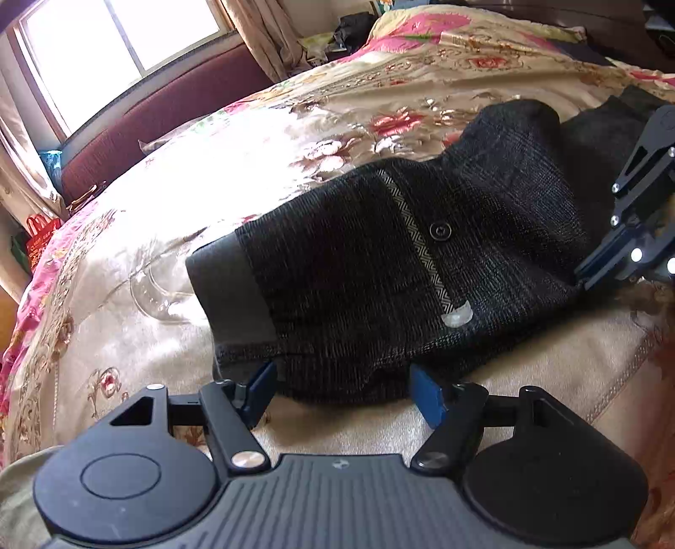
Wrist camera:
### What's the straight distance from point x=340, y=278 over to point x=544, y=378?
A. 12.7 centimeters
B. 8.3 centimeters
A.

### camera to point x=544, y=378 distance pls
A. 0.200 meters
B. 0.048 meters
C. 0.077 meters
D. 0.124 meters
D.

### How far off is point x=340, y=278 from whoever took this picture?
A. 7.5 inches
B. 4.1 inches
A.

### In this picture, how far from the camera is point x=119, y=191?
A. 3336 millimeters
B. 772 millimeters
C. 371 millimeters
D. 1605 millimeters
B.

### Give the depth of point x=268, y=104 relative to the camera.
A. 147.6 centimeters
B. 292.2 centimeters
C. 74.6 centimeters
C.

